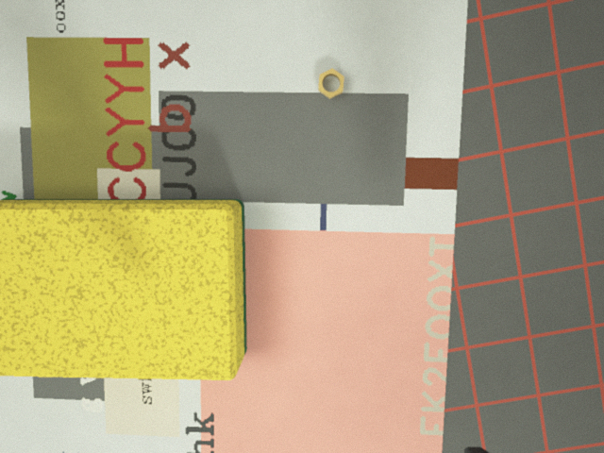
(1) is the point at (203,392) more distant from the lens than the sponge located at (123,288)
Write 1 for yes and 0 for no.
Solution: 1
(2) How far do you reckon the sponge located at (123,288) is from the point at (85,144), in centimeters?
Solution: 6.5
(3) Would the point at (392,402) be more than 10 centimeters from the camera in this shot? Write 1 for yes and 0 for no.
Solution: 1
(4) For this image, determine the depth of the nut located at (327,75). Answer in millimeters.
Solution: 194
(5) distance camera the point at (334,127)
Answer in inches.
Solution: 7.9
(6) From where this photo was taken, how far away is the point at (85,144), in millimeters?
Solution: 207
